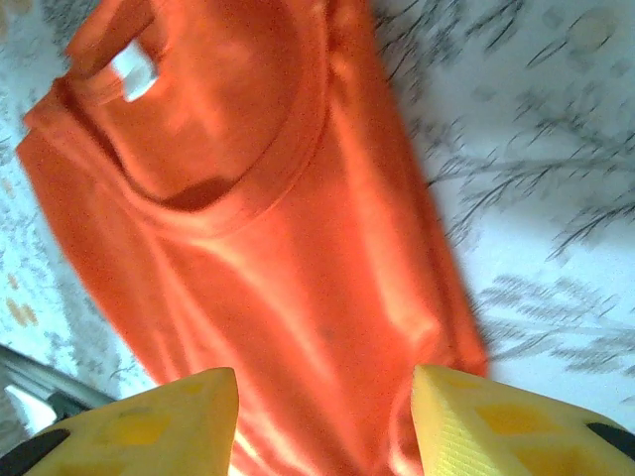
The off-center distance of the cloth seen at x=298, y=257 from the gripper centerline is 0.009 meters to the left.
